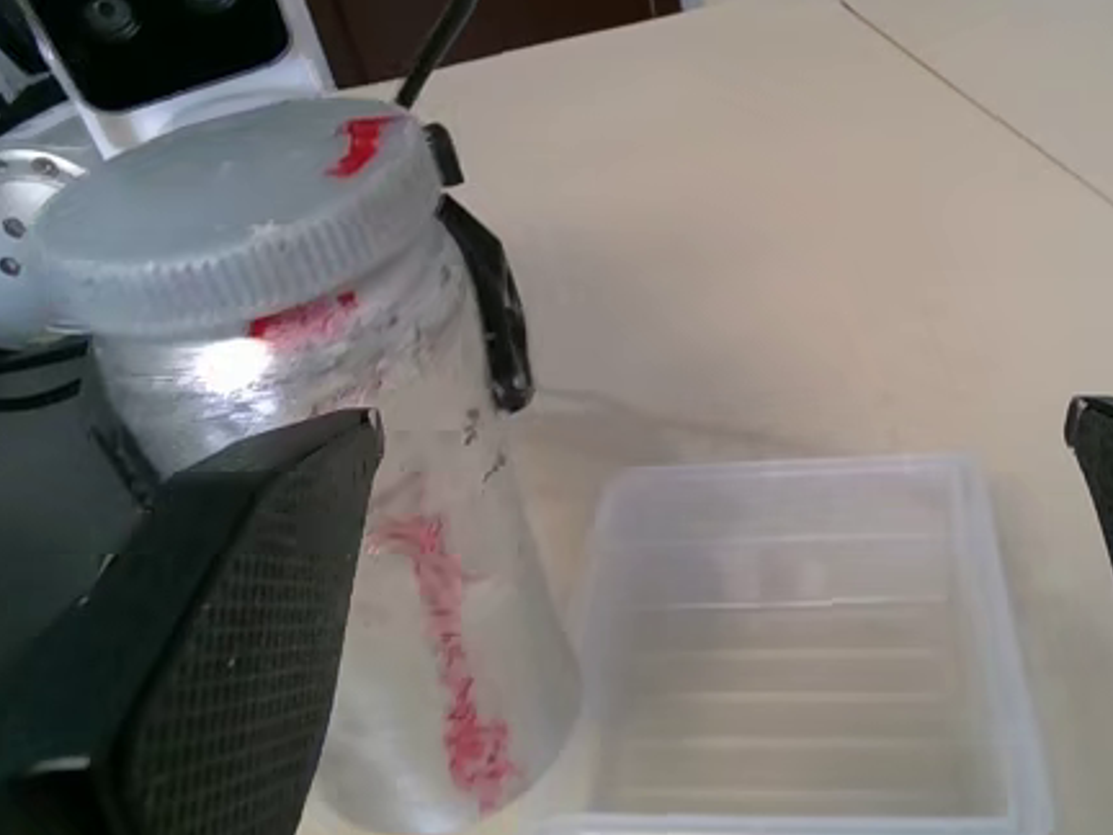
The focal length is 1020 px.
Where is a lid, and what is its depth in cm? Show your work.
Pixel: (240, 217)
Edge pixels: (40, 270), (433, 165)
Size in the image = sqrt((433 - 40)^2 + (270 - 165)^2) = 407 px
Physical size ≈ 4.9 cm
Depth = focal length * physical size / size in the image = 1020 * 4.9 / 407 = 12.3 cm
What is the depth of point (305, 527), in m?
0.081
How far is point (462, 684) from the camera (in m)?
0.163
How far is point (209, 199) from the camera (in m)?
0.125
